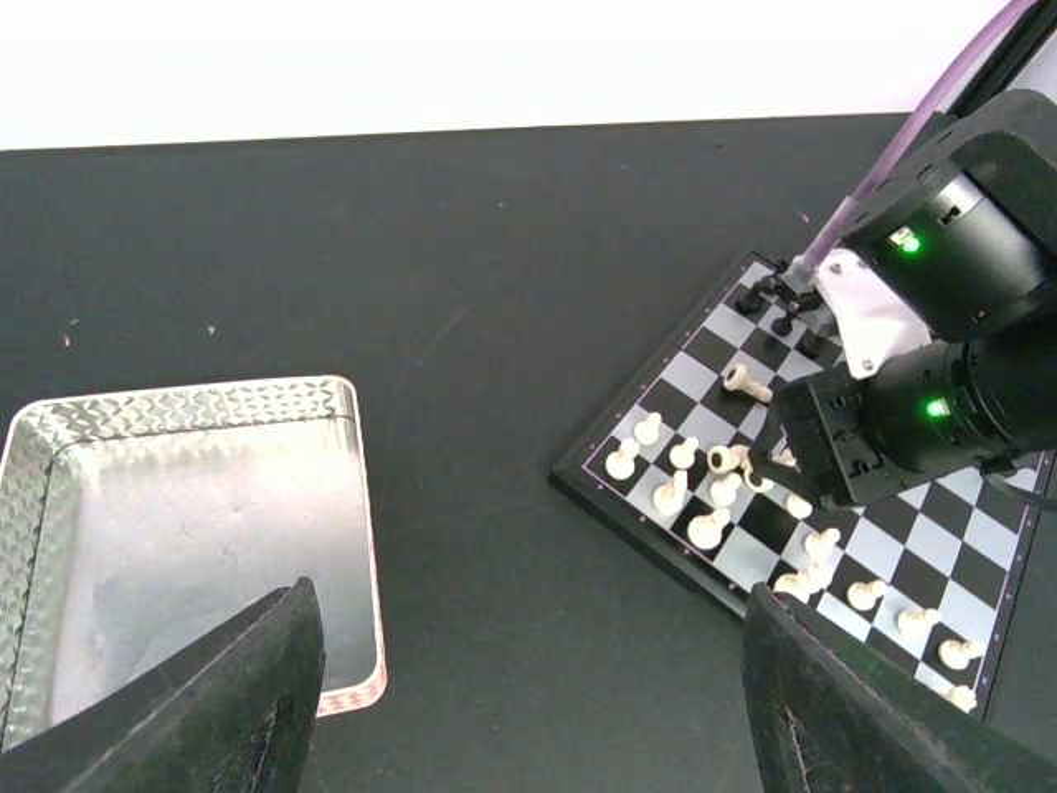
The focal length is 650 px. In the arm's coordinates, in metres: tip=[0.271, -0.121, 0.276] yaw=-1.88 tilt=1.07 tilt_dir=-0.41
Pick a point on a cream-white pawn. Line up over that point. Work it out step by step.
Cream-white pawn: at (955, 653)
Spot straight below the gripper: (440, 780)
Offset right in the image ≈ 0.286 m
Offset up in the image ≈ 0.068 m
Image right, in the arm's axes = (cos(yaw), sin(yaw)) = (cos(-1.88), sin(-1.88)) = (-0.304, -0.953)
Image up, in the arm's axes = (-sin(yaw), cos(yaw)) = (0.953, -0.304)
Move = offset right × image right + offset up × image up = 0.286 × (-0.304, -0.953) + 0.068 × (0.953, -0.304) = (-0.022, -0.293) m
Target = tip + move = (0.271, -0.121) + (-0.022, -0.293) = (0.249, -0.414) m
Distance to move = √((-0.022)² + (-0.293)²) = 0.294 m
Lined up to begin with (within 0.02 m)? 0.294 ≥ 0.02, so no
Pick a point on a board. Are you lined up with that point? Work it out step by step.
Board: at (948, 544)
Spot straight below the gripper: (440, 780)
Offset right in the image ≈ 0.312 m
Offset up in the image ≈ 0.138 m
Image right, in the arm's axes = (cos(yaw), sin(yaw)) = (cos(-1.88), sin(-1.88)) = (-0.304, -0.953)
Image up, in the arm's axes = (-sin(yaw), cos(yaw)) = (0.953, -0.304)
Move = offset right × image right + offset up × image up = 0.312 × (-0.304, -0.953) + 0.138 × (0.953, -0.304) = (0.037, -0.339) m
Target = tip + move = (0.271, -0.121) + (0.037, -0.339) = (0.308, -0.460) m
Distance to move = √(0.037² + (-0.339)²) = 0.341 m
Lined up (within 0.02 m)? 0.341 ≥ 0.02, so no
